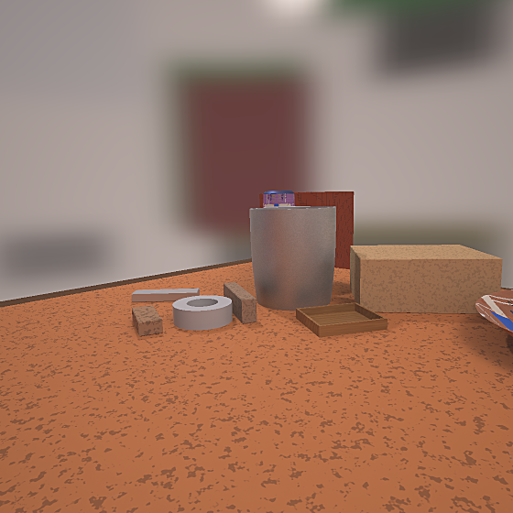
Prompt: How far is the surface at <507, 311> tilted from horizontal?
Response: 35°

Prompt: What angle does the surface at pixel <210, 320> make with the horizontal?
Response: 90°

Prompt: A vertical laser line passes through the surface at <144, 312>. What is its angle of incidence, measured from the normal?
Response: 0°

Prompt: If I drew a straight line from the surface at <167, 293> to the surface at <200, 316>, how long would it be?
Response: 0.12 m

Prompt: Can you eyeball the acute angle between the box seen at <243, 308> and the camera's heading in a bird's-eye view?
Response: 17°

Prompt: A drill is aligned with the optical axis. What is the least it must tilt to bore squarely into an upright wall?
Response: 8°

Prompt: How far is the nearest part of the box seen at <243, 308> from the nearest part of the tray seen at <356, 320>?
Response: 0.04 m

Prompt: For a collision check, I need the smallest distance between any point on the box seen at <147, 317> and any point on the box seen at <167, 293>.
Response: 0.06 m

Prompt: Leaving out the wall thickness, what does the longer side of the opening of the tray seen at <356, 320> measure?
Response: 0.06 m

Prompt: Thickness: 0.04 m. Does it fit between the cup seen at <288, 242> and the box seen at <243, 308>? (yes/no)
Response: No

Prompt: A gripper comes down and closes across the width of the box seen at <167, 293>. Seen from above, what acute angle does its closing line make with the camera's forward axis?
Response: 0°

